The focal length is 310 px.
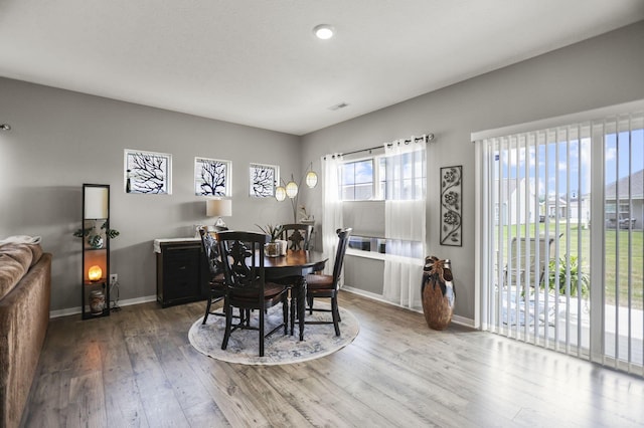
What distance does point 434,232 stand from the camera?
387 centimetres

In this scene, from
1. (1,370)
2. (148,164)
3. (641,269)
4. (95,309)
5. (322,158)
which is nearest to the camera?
(1,370)

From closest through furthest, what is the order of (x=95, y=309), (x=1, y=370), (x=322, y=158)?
(x=1, y=370)
(x=95, y=309)
(x=322, y=158)

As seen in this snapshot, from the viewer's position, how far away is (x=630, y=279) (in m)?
2.46

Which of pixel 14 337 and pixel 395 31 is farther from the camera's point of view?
pixel 395 31

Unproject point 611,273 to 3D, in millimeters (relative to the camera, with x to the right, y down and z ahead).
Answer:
(2372, 491, 2551)

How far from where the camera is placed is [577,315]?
272 centimetres

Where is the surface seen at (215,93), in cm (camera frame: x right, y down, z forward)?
(-135, -153, 396)

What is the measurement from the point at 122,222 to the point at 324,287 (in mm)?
2964

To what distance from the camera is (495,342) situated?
3053mm

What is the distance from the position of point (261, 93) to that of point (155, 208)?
7.34 feet

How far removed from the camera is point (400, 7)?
2285 millimetres

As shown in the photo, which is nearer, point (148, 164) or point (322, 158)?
point (148, 164)

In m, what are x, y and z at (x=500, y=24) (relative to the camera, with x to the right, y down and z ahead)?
(1.43, -1.52, 2.49)

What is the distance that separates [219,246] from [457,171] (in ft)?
8.97

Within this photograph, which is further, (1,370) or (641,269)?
(641,269)

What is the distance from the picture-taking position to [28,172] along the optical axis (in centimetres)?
365

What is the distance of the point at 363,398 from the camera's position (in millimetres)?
2135

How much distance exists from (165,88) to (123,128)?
3.22 feet

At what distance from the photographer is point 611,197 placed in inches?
100.0

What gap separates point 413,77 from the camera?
349 centimetres

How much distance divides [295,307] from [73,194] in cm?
313

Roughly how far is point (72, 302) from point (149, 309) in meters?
0.90
